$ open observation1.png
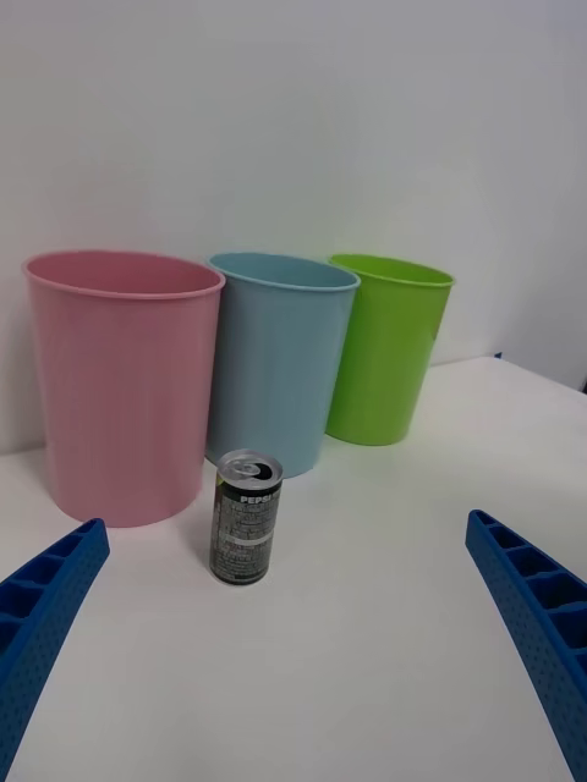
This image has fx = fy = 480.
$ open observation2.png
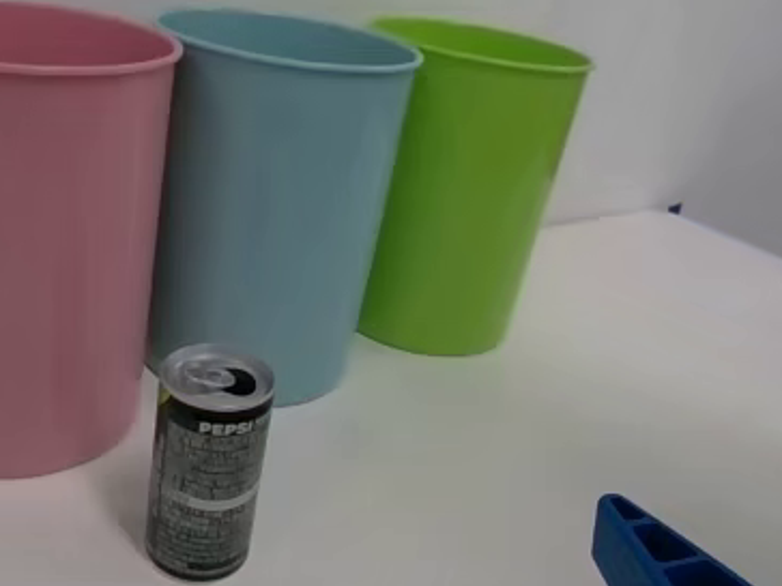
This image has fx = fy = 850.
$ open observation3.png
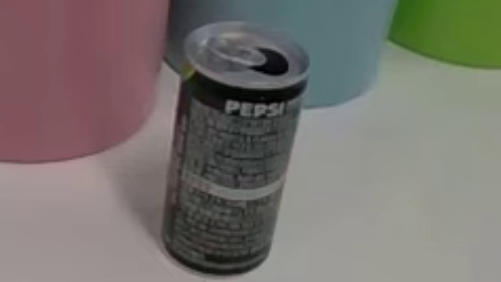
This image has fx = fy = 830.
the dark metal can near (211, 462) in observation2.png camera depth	37 cm
